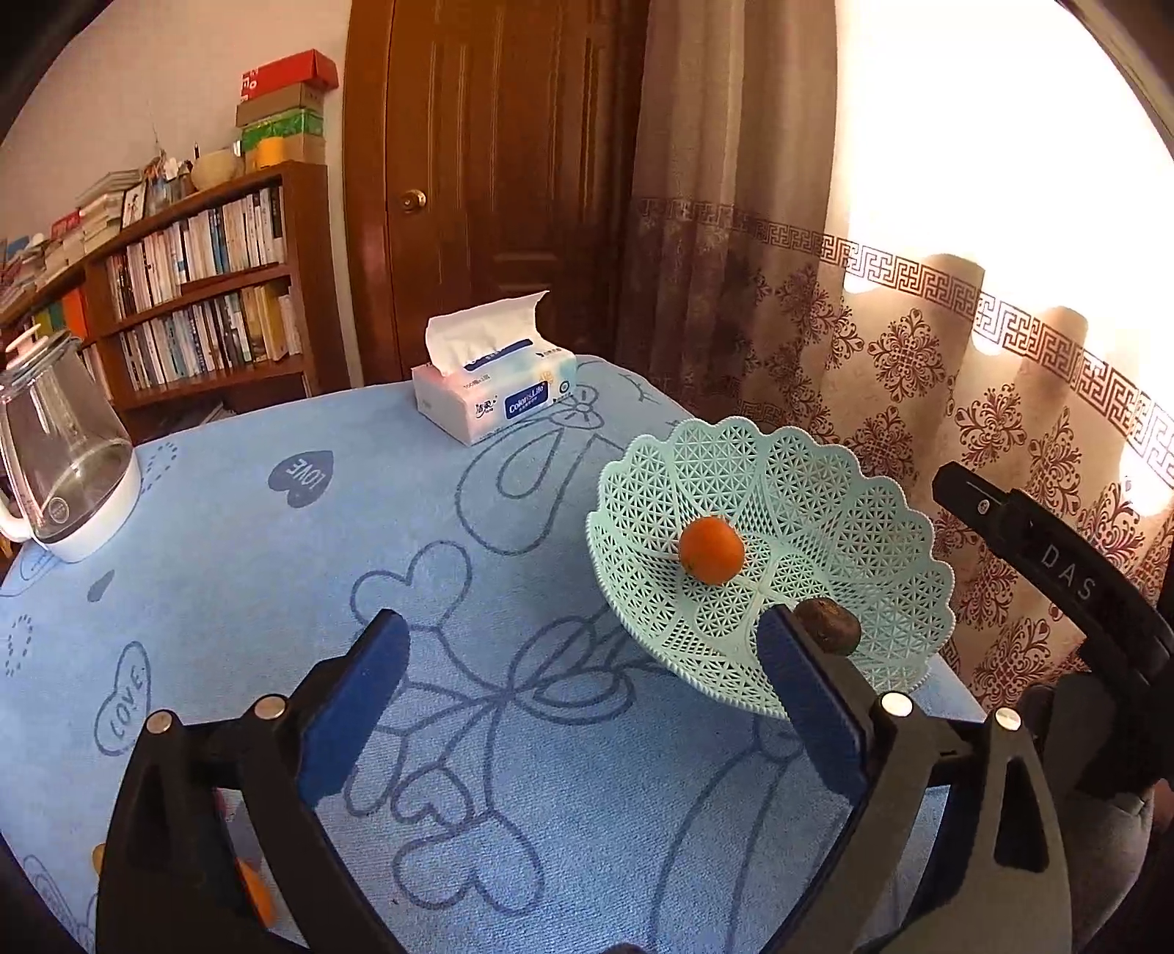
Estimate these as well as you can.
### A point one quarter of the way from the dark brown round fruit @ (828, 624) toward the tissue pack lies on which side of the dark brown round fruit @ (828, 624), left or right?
left

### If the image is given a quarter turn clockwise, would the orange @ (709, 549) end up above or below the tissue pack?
below

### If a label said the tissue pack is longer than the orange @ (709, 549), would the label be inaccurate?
no

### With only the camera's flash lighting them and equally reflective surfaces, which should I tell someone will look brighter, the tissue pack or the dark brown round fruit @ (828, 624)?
the dark brown round fruit

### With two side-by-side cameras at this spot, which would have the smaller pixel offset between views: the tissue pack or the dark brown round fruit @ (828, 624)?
the tissue pack

